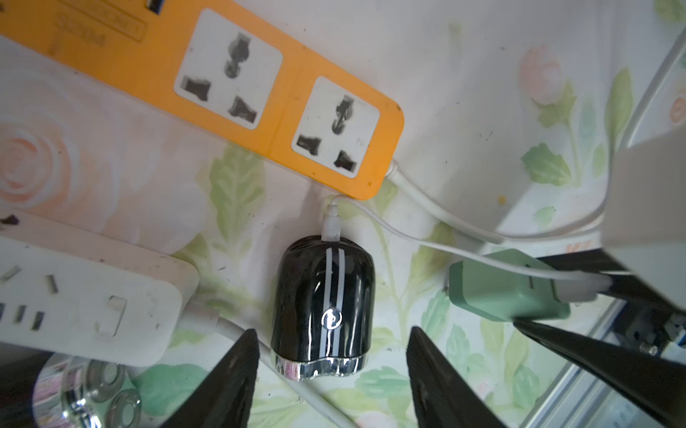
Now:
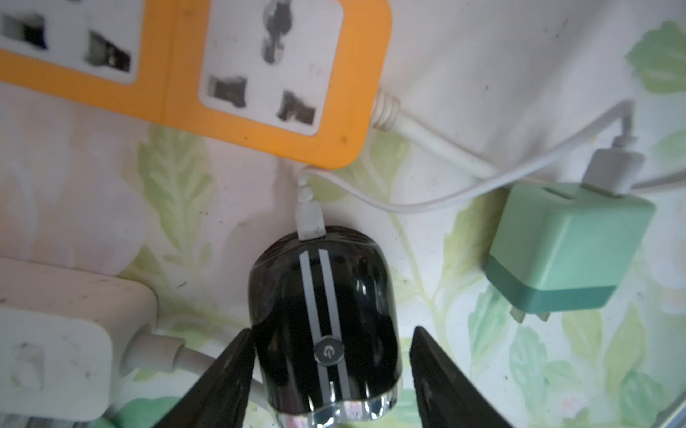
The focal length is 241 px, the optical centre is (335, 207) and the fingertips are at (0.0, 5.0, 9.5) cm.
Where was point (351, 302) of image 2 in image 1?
[353, 287]
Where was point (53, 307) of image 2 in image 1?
[141, 270]
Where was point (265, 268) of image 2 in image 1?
[294, 257]
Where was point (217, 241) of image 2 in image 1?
[256, 237]
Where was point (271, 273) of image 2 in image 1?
[299, 261]
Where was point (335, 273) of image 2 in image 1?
[347, 266]
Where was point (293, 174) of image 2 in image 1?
[319, 196]
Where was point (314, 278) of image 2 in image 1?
[333, 266]
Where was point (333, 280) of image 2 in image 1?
[345, 271]
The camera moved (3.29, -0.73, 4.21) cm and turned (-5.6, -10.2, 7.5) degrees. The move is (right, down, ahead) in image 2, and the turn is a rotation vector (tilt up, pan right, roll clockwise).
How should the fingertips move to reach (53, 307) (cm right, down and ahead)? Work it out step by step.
Same point in image 1: (141, 270)
Lens distortion: small
Corrected for the turn = (141, 270) rotated by (5.6, 10.2, -7.5) degrees = (213, 259)
Shift in x = 213 − 53 = 160 px
Pixels from centre = 213 − 335 = -122 px
Depth = (focal length × move right − pixels from centre × move ahead) / shift = (241 × 3.29 − (-122) × 4.21) / 160 = (792.89 − (-513.62)) / 160 = 1306.51 / 160 = 8.2 cm
Right of the camera ≈ -9.6 cm
Down from the camera ≈ 3.2 cm
From the fingertips = (right, down, depth) − fingertips = (-9.6, 3.2, 8.2) − (0.0, 5.0, 9.5) = (-9.6, -1.8, -1.3) cm
Between the fingers? no
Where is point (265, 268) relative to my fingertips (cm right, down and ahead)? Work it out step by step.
Same point in image 1: (294, 257)
Lens distortion: small
Corrected for the turn = (294, 257) rotated by (5.6, 10.2, -7.5) degrees = (343, 234)
Shift in x = 343 − 265 = 78 px
Pixels from centre = 343 − 335 = 8 px
Depth = (focal length × move right − pixels from centre × move ahead) / shift = (241 × 3.29 − 8 × 4.21) / 78 = (792.89 − 33.68) / 78 = 759.21 / 78 = 9.7 cm
Right of the camera ≈ -2.8 cm
Down from the camera ≈ 2.3 cm
From the fingertips = (right, down, depth) − fingertips = (-2.8, 2.3, 9.7) − (0.0, 5.0, 9.5) = (-2.8, -2.7, 0.2) cm
Between the fingers? no
